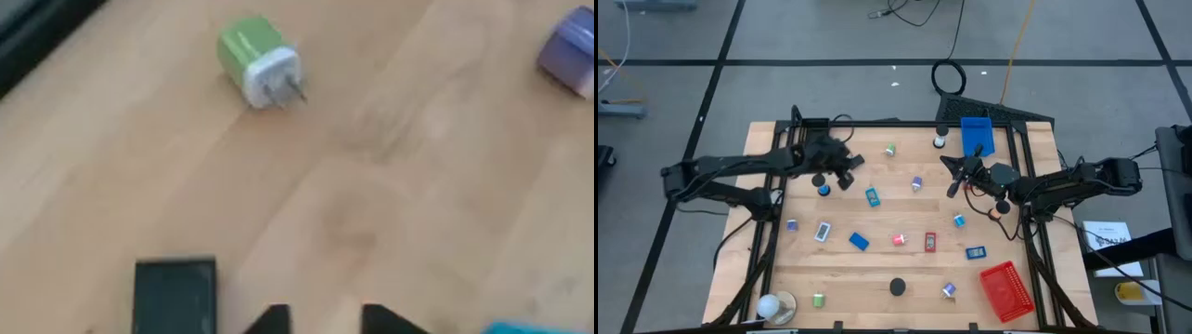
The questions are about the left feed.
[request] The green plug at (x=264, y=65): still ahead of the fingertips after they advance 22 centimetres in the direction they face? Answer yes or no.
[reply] No.
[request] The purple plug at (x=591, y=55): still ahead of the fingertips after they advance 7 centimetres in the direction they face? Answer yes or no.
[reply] Yes.
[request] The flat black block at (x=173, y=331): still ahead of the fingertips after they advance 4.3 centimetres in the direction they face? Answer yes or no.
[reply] Yes.
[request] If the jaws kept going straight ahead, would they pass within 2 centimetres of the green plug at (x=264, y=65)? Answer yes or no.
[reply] No.
